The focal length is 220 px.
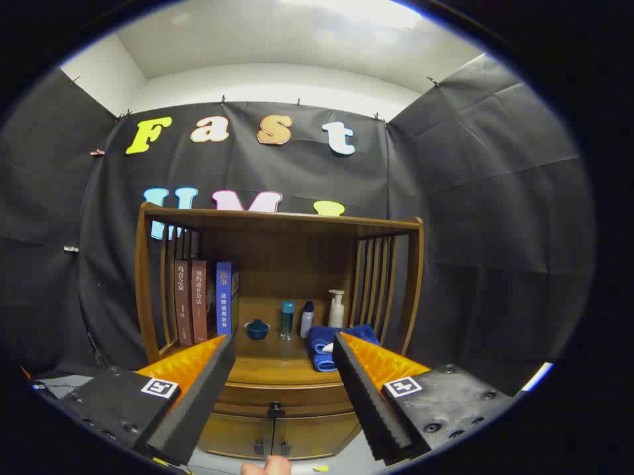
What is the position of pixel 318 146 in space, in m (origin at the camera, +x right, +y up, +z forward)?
(0.024, 0.579, 1.111)

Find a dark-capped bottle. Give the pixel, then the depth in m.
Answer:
(307, 318), 0.603 m

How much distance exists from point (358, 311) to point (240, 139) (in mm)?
1105

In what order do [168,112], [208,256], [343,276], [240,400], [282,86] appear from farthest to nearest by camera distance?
[282,86] > [168,112] > [343,276] > [208,256] > [240,400]

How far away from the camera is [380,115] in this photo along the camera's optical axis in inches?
51.15

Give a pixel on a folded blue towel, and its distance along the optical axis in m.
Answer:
[326, 346], 0.432 m

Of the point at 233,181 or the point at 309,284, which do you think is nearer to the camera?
the point at 309,284

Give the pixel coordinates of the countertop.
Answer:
(271, 366)

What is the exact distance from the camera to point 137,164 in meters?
0.856

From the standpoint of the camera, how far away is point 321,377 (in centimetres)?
37.7

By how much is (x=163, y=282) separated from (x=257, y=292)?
32.9 cm

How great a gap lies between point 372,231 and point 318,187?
0.656 meters

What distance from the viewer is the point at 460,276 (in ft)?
2.421

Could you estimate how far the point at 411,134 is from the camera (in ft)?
3.490

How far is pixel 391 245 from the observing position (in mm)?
518

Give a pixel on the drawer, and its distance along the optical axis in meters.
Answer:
[284,399], 0.322 meters

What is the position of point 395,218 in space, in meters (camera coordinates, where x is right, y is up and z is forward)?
(0.444, 0.123, 1.165)

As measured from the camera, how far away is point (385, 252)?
0.549 m

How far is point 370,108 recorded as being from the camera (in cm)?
129.5

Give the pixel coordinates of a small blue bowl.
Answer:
[257,328]

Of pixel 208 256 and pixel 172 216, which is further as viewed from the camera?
pixel 208 256

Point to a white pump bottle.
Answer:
(337,308)

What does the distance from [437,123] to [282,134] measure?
0.854 meters
